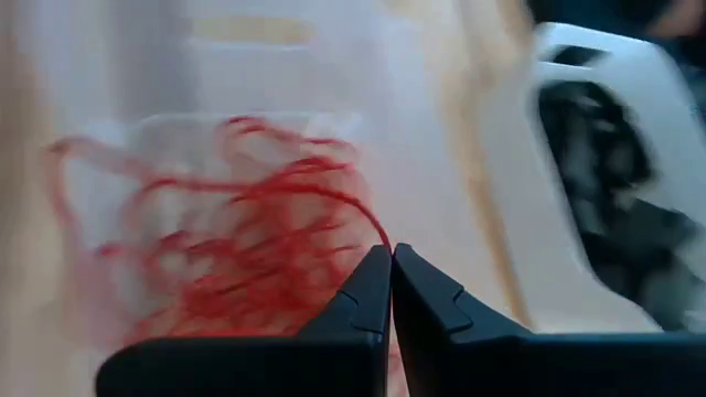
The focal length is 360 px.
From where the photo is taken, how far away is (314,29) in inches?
9.75

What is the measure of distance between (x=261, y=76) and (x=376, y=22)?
0.109m

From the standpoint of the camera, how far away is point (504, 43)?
1.087 ft

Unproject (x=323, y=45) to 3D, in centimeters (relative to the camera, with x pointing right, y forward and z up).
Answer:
(-2.5, 24.6, 10.6)

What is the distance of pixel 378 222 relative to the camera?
0.219 metres

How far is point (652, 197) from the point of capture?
0.898 ft

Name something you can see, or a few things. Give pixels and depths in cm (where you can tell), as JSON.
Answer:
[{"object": "thin red strand", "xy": [372, 221]}, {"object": "black bands", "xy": [597, 131]}, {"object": "red rubber bands", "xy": [248, 248]}, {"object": "white basket", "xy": [601, 165], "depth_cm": 23.3}]

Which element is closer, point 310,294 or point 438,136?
point 310,294

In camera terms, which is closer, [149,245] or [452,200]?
[149,245]

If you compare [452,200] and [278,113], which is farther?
[452,200]

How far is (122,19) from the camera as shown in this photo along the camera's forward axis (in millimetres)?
196

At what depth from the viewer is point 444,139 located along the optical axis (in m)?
0.264

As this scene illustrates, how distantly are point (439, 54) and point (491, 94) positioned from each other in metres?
0.063

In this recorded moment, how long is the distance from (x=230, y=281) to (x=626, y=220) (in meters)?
0.239

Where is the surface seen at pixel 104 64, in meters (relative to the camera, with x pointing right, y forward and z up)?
(-0.133, 0.185, 0.070)

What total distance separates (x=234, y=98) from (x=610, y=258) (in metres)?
0.243

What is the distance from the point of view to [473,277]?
0.772 ft

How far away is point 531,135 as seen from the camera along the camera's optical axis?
0.220m
